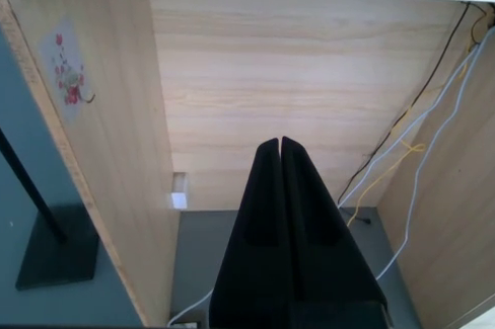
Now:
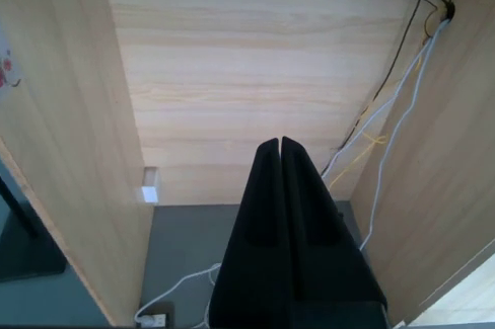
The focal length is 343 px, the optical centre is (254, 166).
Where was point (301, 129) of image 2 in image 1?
[334, 135]
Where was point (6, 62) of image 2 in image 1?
[80, 77]
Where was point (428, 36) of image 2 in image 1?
[475, 43]
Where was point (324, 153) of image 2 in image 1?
[356, 159]
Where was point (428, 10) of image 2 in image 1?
[476, 16]
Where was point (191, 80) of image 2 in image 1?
[227, 86]
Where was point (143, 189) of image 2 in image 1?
[172, 195]
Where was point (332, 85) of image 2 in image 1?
[369, 92]
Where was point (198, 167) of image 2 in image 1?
[227, 173]
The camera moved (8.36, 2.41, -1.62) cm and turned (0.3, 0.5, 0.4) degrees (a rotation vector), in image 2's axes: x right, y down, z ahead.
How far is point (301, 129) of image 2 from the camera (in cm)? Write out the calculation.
In image 1: (334, 135)
Lens distortion: small
With the camera's turn undone = (334, 135) rotated by (-0.3, -0.5, -0.4) degrees = (331, 136)
Parallax in x = 331 - 301 = 30 px
Pixels from centre = 331 - 254 = 77 px
Depth = (focal length · move right - pixels from centre · move ahead) / parallax = (343 · 8.36 - 77 · (-1.62)) / 30 = (2867.48 - (-124.74)) / 30 = 2992.22 / 30 = 99.7 cm
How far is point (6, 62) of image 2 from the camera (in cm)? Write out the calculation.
In image 1: (80, 77)
Lens distortion: small
With the camera's turn undone = (80, 77) rotated by (-0.3, -0.5, -0.4) degrees = (76, 80)
Parallax in x = 76 - 6 = 70 px
Pixels from centre = 76 - 254 = -178 px
Depth = (focal length · move right - pixels from centre · move ahead) / parallax = (343 · 8.36 - (-178) · (-1.62)) / 70 = (2867.48 - 288.36) / 70 = 2579.12 / 70 = 36.8 cm
